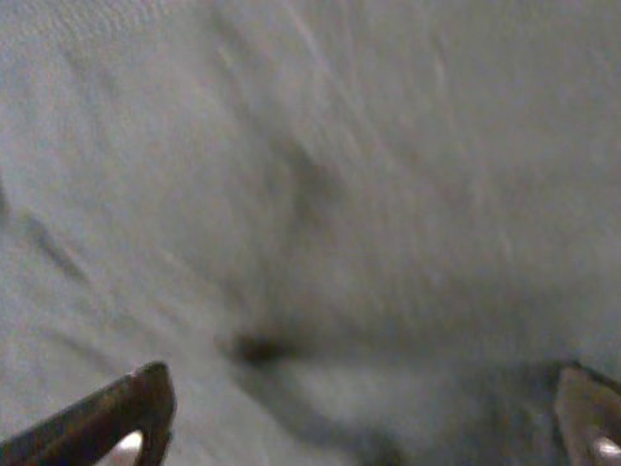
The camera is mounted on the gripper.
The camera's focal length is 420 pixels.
TCP centering move for the dark fabric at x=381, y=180	Right by 0cm, up by 4cm
